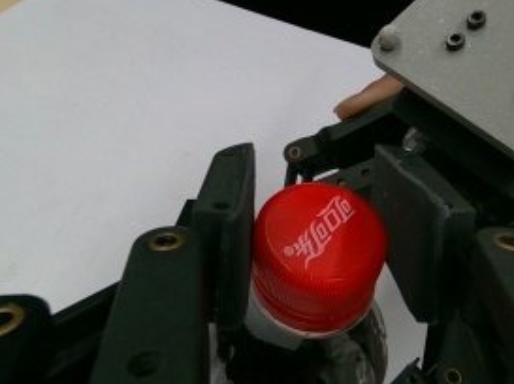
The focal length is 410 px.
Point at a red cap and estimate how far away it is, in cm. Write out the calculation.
Pixel: (317, 232)
Endpoints: (253, 257), (385, 257)
Size in pixels = 385 − 253 = 132 px
True size ≈ 3.0 cm
Depth = focal length × true size ÷ size in pixels = 410 × 3.0 ÷ 132 = 9.3 cm
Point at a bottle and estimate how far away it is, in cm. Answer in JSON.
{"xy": [332, 258], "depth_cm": 8.9}
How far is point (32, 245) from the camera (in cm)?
28.4
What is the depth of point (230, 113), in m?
0.391
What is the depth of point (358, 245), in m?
0.092
